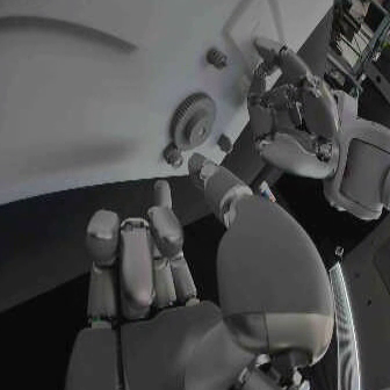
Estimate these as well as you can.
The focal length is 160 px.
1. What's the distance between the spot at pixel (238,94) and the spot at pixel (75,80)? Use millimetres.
207 millimetres
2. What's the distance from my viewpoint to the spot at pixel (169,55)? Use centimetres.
10.9 centimetres
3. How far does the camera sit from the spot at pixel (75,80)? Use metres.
0.073 metres
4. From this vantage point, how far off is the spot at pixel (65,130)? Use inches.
3.4 inches
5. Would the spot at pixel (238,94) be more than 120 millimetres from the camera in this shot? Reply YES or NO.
YES
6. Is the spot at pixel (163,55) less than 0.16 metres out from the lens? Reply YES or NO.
YES
